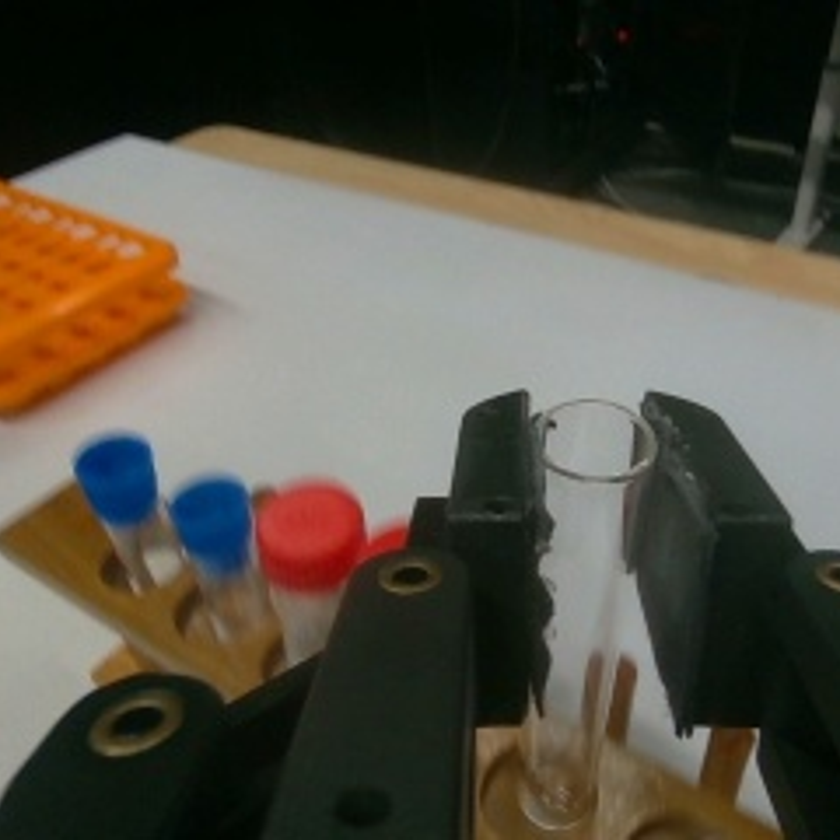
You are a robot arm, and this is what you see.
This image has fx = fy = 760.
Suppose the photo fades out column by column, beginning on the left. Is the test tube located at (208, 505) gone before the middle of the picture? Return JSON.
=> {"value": "yes"}
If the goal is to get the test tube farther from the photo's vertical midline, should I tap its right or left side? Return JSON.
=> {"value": "right"}
